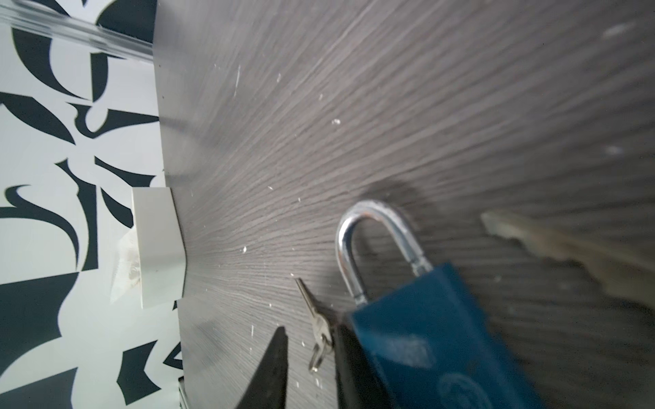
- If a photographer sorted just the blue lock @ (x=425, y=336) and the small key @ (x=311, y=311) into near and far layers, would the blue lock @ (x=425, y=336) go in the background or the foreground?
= the foreground
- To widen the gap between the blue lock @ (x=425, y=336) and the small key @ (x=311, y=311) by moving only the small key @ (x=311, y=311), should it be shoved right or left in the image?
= left
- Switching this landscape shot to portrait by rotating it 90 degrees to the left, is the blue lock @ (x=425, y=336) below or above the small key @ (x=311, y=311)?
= above
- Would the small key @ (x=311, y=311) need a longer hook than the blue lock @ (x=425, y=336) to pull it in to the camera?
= yes
